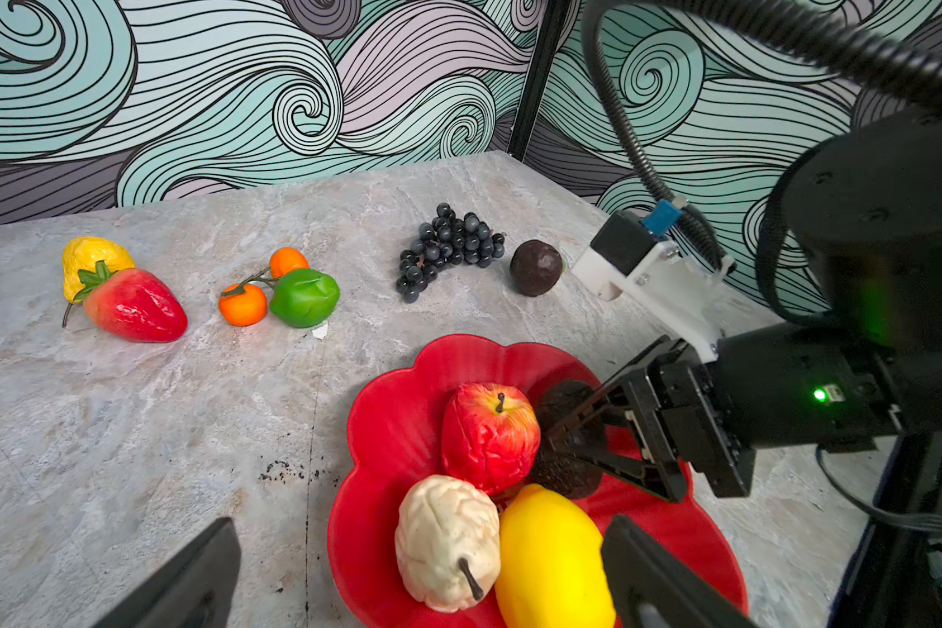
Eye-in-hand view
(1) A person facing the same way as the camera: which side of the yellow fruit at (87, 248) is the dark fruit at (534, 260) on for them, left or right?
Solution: Right
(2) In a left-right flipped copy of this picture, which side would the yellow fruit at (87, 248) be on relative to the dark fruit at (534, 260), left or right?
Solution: Right
